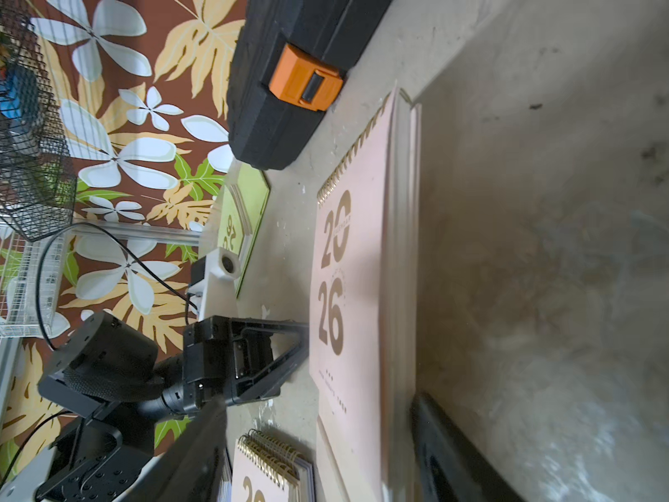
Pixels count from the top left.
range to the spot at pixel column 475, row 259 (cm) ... 14.3
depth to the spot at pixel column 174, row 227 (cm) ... 89.7
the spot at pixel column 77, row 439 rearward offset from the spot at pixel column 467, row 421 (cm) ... 10.1
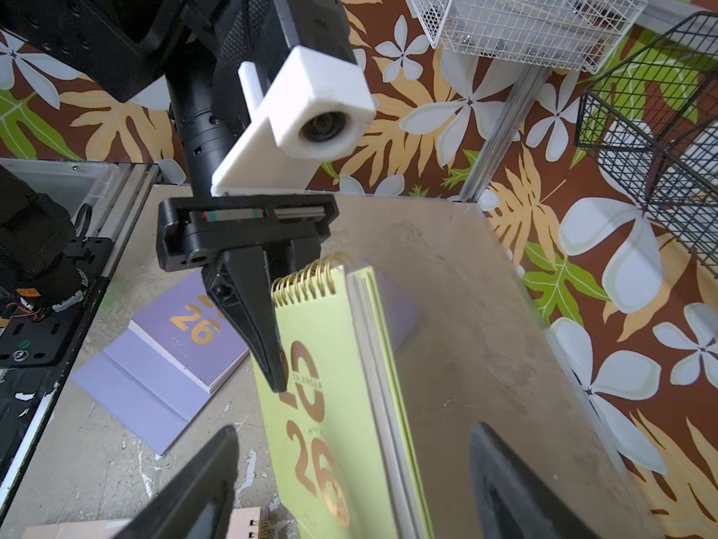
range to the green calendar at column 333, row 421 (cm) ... 13.0
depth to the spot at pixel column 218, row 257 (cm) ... 16.0
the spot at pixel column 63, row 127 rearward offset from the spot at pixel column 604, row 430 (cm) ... 7.5
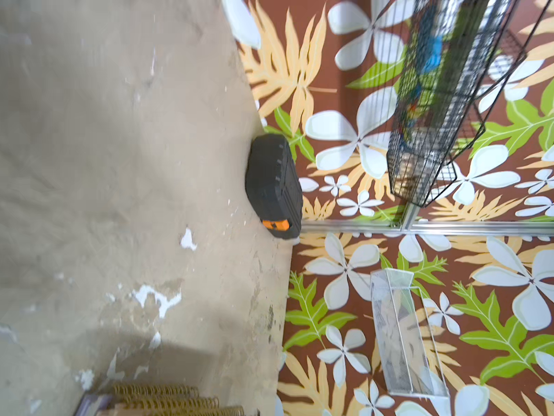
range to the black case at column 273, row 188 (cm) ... 40.4
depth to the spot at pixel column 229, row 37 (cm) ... 37.3
